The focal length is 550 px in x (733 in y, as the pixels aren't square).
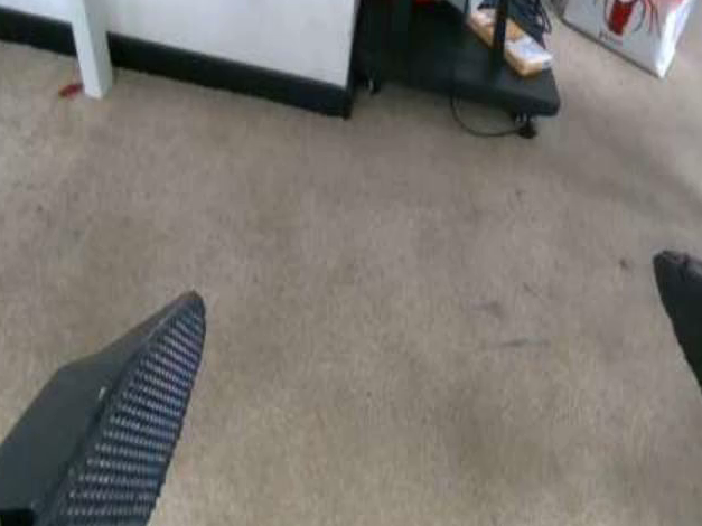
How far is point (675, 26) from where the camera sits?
1280mm

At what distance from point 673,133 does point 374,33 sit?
0.705 m

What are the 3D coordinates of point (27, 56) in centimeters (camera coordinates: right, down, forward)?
(-56.6, -27.3, 97.4)

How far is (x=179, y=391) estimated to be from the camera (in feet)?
0.365

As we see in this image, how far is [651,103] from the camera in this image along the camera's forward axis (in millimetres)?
1249

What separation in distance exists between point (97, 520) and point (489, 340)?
713 mm

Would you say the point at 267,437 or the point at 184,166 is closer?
the point at 267,437

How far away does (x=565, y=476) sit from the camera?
2.124ft

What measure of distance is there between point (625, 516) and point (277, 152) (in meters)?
0.650

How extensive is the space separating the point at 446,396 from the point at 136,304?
0.405m

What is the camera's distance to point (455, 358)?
727mm

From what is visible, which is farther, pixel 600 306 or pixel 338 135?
pixel 338 135

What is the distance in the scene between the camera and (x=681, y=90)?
1317 mm

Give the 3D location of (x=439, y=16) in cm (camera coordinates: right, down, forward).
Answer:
(19.2, -39.5, 114.0)

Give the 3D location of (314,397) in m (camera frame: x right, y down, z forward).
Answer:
(-0.042, 0.122, 0.663)

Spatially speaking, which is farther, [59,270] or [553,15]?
[553,15]

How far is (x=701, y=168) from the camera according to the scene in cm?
111.7

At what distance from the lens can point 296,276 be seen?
0.772 metres

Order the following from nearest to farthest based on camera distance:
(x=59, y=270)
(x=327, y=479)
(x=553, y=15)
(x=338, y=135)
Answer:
(x=327, y=479) → (x=59, y=270) → (x=338, y=135) → (x=553, y=15)

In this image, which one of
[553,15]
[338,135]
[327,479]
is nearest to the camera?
[327,479]

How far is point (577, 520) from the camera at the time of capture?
24.25 inches

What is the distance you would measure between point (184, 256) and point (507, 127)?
667mm

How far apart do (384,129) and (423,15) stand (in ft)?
0.829
